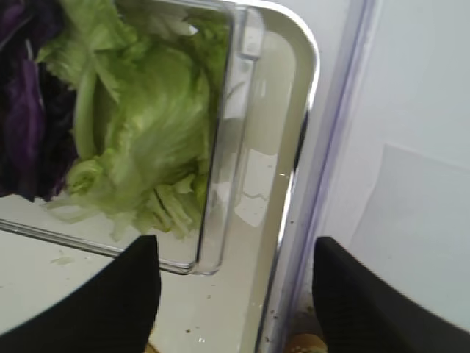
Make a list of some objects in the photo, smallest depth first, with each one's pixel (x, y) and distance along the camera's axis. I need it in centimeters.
- green lettuce: [147, 107], 16.9 cm
- clear plastic bin: [200, 252], 18.3 cm
- purple cabbage: [37, 151], 19.8 cm

